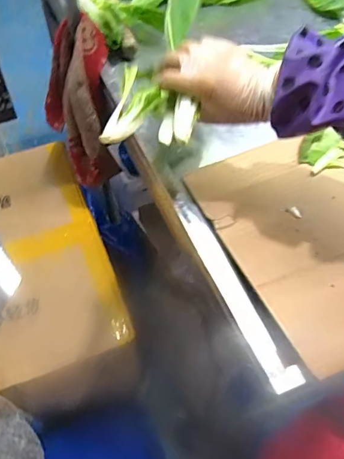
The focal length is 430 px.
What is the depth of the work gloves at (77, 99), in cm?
69.9
